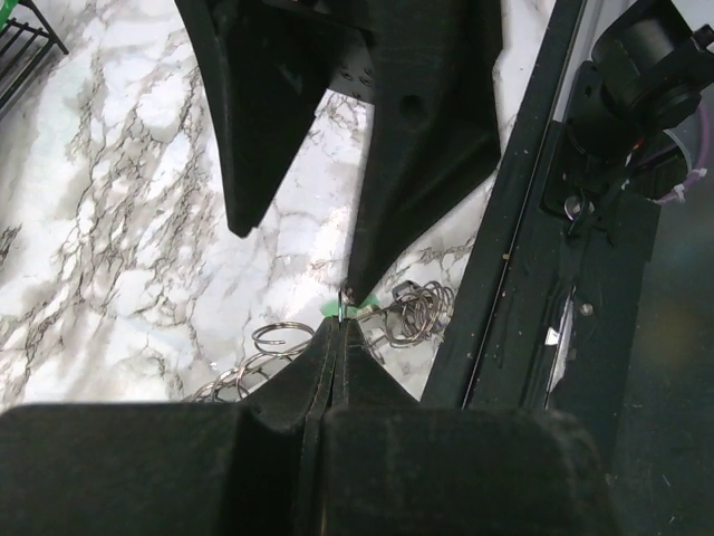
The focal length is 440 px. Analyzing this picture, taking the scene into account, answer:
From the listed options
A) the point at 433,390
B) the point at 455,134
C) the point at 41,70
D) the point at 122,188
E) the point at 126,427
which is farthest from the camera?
the point at 41,70

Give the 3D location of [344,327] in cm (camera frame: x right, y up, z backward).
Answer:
(-0.5, -1.7, -13.4)

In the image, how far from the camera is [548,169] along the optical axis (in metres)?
0.437

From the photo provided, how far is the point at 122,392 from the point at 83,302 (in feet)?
0.278

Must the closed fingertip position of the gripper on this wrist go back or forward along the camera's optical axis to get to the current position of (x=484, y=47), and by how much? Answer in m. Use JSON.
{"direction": "back", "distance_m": 0.038}

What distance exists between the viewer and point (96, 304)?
0.361m

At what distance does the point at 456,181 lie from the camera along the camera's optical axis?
0.162 meters

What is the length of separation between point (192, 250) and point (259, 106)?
24.4 cm

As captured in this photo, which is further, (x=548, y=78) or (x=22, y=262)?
(x=548, y=78)

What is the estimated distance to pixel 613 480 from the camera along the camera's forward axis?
13.62 inches

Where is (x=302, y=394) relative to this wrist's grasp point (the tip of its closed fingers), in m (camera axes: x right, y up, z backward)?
(-0.004, -0.004, 0.066)

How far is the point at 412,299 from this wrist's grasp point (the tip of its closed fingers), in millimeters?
234

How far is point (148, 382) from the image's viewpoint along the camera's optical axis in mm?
344

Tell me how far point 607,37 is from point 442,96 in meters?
0.332

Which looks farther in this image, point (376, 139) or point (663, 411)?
point (663, 411)

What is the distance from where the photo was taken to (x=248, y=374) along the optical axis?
352 millimetres

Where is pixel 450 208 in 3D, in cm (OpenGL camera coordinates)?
(3.5, 2.5, -17.1)

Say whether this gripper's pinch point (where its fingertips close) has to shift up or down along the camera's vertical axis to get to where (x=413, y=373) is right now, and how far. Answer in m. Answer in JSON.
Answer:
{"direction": "down", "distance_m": 0.064}

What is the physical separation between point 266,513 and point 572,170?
1.508 ft

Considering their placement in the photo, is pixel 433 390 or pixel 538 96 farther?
pixel 538 96

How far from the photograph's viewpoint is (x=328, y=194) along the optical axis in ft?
1.345

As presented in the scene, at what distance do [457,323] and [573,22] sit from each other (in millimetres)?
398

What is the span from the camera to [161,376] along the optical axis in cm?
34.6

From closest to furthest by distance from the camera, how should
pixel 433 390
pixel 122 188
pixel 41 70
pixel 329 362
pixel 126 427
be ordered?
1. pixel 126 427
2. pixel 329 362
3. pixel 433 390
4. pixel 122 188
5. pixel 41 70

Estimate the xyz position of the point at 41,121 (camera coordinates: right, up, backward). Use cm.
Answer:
(-30.4, 14.5, -41.2)

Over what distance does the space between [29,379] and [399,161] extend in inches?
14.29

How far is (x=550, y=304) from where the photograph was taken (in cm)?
39.2
